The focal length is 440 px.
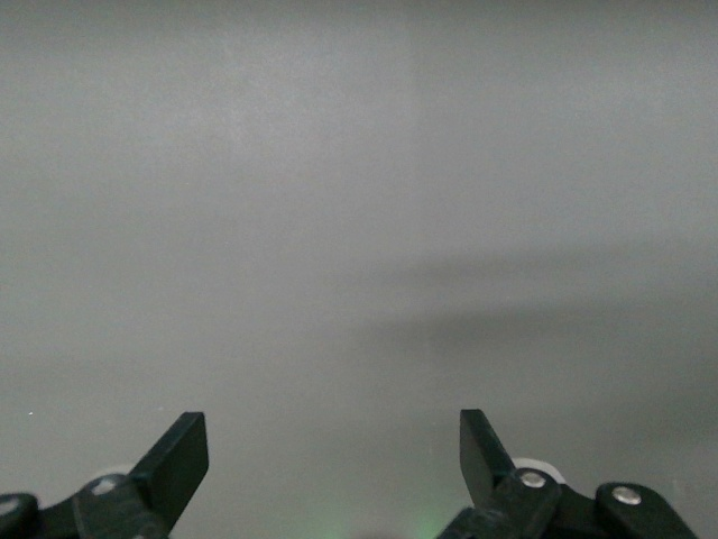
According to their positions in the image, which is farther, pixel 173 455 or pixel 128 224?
pixel 128 224

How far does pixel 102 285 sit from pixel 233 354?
193 mm

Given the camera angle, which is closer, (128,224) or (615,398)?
(128,224)

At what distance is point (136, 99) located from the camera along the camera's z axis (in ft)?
1.687

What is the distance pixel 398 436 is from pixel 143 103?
544 mm

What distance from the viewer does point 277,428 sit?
61.5 cm

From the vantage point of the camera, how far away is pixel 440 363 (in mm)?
590

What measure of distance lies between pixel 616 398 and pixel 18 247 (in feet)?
2.706

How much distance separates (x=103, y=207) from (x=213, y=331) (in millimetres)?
209

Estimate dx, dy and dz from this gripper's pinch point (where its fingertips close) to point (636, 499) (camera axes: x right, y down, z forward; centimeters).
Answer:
(7.0, -1.3, -7.0)

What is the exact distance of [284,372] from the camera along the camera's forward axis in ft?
1.951

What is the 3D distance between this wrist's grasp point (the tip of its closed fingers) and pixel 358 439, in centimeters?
48.5

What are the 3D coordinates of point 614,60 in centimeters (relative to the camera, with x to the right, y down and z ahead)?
(29.2, -24.9, 50.0)

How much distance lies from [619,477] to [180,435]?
70.2cm

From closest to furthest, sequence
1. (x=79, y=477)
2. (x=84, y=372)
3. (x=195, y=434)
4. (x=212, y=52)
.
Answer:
(x=195, y=434)
(x=212, y=52)
(x=84, y=372)
(x=79, y=477)

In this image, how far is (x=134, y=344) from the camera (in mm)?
586

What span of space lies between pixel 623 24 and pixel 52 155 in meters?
0.694

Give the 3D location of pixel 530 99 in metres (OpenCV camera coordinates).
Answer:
(0.198, -0.207, 0.511)

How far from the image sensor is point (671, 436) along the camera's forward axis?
2.009 feet

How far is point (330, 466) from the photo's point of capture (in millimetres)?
628

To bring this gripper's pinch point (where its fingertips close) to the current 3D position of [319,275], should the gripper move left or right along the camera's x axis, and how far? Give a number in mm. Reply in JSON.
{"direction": "left", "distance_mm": 46}

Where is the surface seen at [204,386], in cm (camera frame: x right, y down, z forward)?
(-21.9, 15.6, 60.0)

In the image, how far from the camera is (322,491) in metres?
0.638

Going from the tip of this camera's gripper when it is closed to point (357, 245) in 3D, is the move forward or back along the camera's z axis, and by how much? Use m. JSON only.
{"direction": "forward", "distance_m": 0.389}

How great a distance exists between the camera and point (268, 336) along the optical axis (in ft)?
1.911

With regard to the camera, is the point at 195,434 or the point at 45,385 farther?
the point at 45,385

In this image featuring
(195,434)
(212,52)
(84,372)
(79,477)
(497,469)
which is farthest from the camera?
(79,477)
